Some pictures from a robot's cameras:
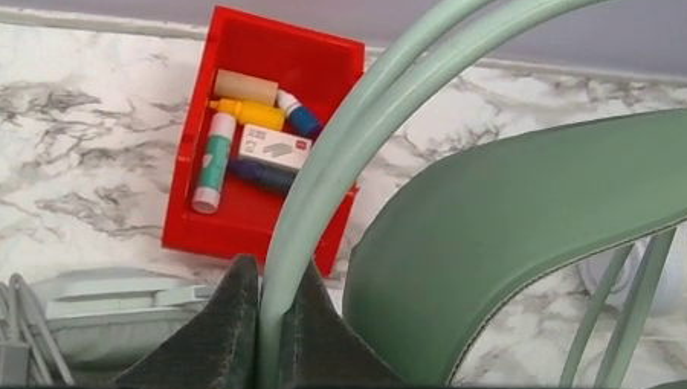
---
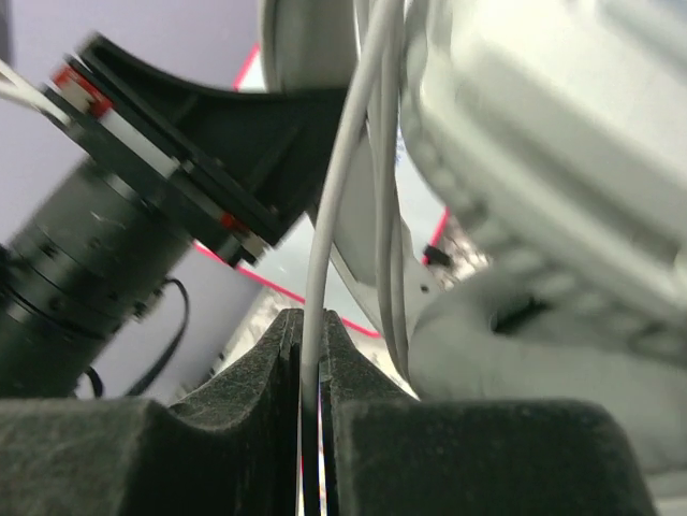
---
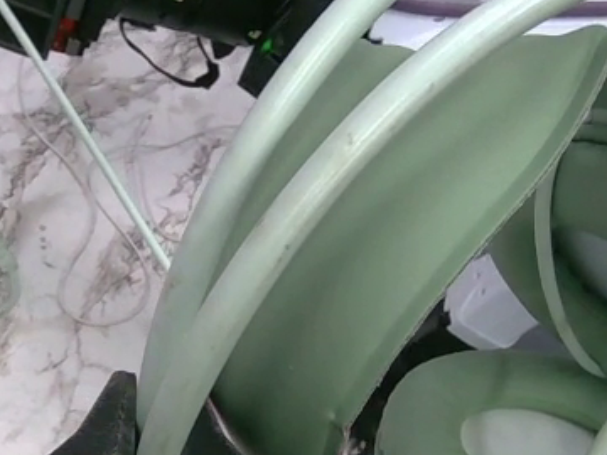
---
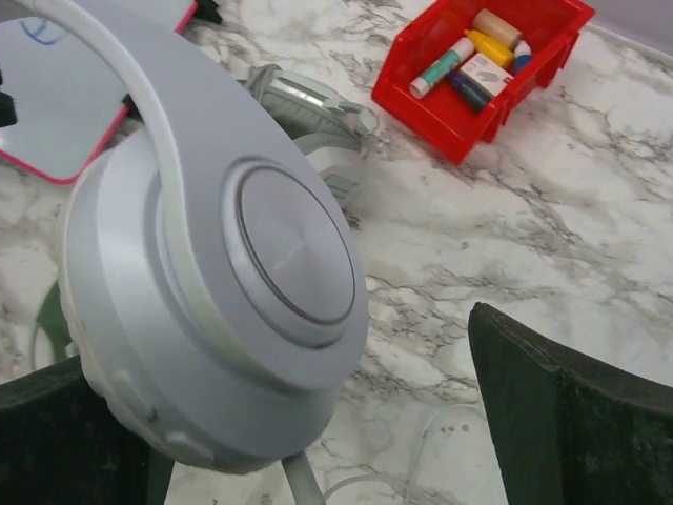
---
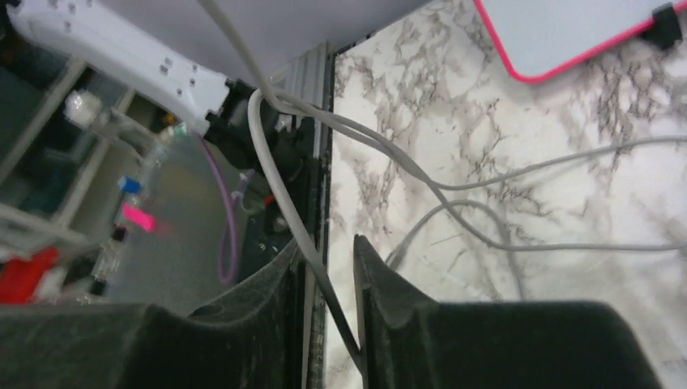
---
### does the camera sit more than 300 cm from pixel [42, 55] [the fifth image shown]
No

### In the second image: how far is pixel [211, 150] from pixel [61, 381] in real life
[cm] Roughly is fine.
11

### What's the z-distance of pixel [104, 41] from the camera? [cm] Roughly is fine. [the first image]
54

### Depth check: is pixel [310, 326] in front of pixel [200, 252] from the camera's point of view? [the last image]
Yes

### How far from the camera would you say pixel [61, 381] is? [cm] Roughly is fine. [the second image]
18

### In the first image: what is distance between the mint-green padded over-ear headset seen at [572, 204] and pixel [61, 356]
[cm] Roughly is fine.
30

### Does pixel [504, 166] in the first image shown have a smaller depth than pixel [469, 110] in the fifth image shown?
Yes

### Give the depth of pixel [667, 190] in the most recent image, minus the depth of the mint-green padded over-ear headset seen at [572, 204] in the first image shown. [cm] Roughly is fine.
13

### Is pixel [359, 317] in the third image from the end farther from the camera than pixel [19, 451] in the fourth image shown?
Yes

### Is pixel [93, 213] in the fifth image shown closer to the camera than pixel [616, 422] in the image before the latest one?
No

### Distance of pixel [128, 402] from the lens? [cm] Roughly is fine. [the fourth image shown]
8

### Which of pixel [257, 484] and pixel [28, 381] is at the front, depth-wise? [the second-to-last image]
pixel [28, 381]

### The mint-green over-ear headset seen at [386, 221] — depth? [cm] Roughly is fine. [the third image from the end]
11

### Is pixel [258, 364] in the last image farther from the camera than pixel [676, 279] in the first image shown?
No

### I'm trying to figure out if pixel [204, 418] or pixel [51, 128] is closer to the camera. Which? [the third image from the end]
pixel [204, 418]

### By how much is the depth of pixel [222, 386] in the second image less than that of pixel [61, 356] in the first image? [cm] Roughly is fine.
25

